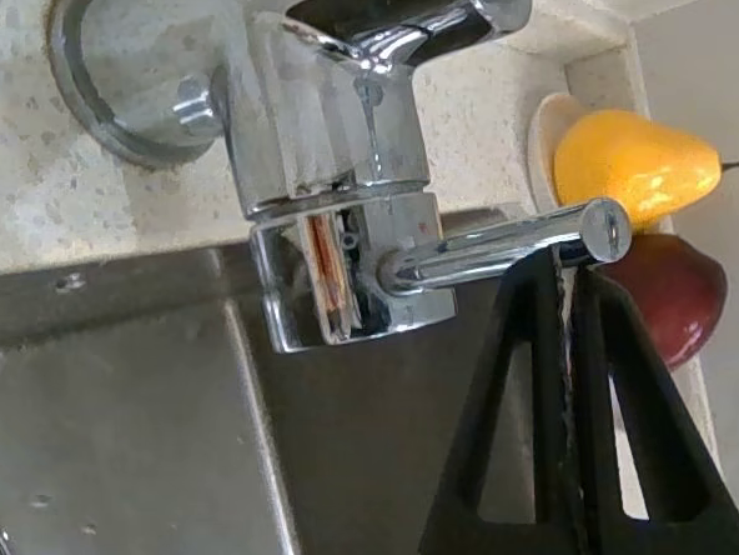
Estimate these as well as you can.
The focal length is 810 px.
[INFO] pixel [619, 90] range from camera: 536 millimetres
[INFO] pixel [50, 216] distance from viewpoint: 224 millimetres
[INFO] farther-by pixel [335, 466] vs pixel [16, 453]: 112 millimetres
